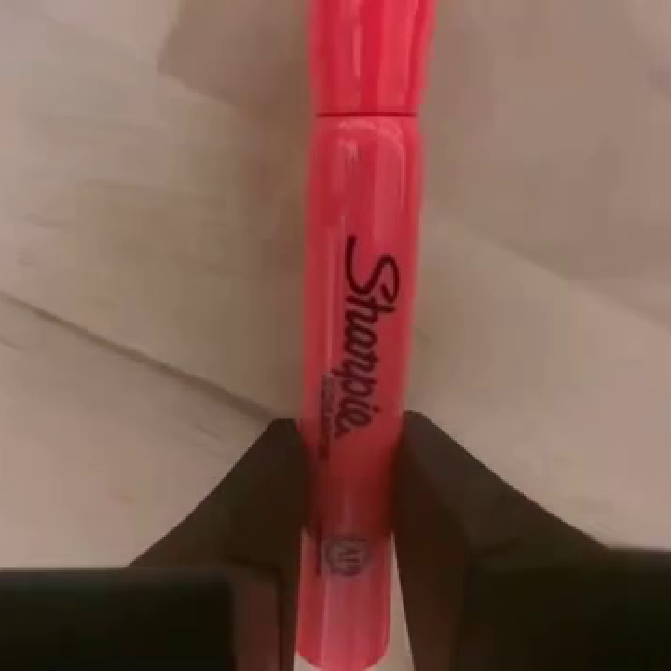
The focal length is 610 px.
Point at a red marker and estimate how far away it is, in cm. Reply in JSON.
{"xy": [369, 34], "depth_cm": 7.4}
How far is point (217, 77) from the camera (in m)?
0.100
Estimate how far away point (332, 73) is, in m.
0.076
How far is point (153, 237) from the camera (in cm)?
10.8
